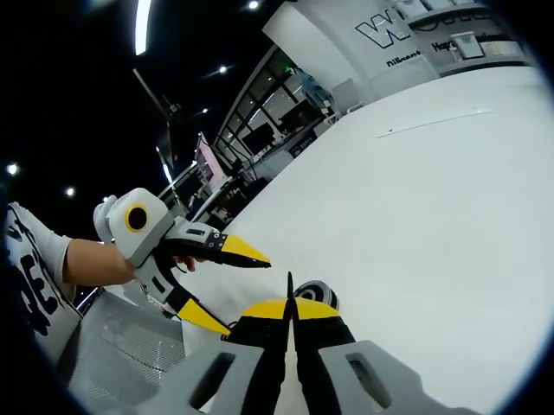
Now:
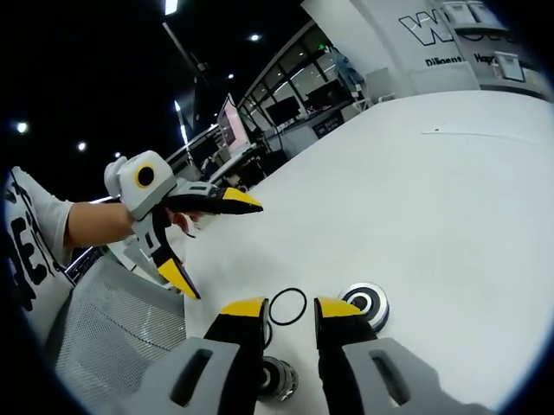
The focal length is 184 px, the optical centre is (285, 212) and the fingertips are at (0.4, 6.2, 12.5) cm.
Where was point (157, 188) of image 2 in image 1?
[152, 230]
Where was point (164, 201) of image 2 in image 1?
[162, 243]
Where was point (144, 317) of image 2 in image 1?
[150, 345]
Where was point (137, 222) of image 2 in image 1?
[137, 269]
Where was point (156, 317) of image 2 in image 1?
[160, 344]
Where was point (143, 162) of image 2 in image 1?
[132, 202]
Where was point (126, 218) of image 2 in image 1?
[124, 264]
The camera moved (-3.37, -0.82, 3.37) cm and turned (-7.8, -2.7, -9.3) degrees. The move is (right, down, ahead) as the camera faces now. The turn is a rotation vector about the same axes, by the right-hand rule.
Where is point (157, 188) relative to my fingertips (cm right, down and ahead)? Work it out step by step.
In image 1: (152, 230)
Lens distortion: too large to triangulate
Depth by eye ≈ 18.5 cm
Right of the camera ≈ -15.6 cm
Down from the camera ≈ -3.0 cm
Offset = (right, down, depth) − fingertips = (-15.6, -3.0, 18.5) − (0.4, 6.2, 12.5) = (-16.0, -9.2, 6.0) cm
Between the fingers? no
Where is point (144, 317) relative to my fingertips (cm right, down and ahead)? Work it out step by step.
In image 1: (150, 345)
Lens distortion: too large to triangulate
Depth by eye ≈ 19.8 cm
Right of the camera ≈ -23.0 cm
Down from the camera ≈ 17.3 cm
Offset = (right, down, depth) − fingertips = (-23.0, 17.3, 19.8) − (0.4, 6.2, 12.5) = (-23.4, 11.1, 7.3) cm
Between the fingers? no
